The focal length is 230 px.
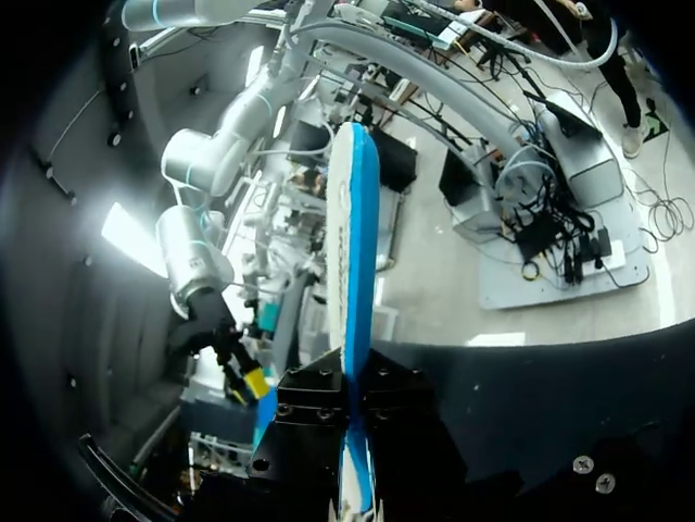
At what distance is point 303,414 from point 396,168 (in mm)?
2182

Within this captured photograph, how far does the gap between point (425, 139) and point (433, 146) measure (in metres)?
0.264

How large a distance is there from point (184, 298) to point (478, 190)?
102.1 cm

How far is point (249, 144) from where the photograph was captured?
0.437m

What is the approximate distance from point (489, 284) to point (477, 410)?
88.5 cm

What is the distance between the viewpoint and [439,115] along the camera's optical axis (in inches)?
40.23

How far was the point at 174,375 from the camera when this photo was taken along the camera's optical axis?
3974 millimetres

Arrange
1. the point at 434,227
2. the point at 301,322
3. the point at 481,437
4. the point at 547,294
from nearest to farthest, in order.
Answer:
the point at 481,437, the point at 547,294, the point at 301,322, the point at 434,227

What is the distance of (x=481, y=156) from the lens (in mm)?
865

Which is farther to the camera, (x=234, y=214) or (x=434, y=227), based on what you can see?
(x=234, y=214)

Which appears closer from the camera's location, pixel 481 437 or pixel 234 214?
pixel 481 437

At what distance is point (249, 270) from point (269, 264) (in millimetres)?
171

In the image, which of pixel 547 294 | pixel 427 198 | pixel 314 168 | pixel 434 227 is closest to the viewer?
pixel 547 294

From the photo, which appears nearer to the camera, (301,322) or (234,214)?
(301,322)

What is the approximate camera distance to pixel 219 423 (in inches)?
52.21

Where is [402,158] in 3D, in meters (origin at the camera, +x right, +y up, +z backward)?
(0.463, 1.066, -2.027)

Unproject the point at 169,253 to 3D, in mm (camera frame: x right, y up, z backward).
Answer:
(-315, 24, -298)

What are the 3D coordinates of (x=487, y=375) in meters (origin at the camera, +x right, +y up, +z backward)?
(0.137, -0.111, -0.190)

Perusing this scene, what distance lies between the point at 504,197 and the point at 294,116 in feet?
20.358

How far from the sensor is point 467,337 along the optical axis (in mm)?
1023

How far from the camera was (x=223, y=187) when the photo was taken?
1.369ft

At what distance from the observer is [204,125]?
2.482 metres

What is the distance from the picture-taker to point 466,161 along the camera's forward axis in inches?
24.39
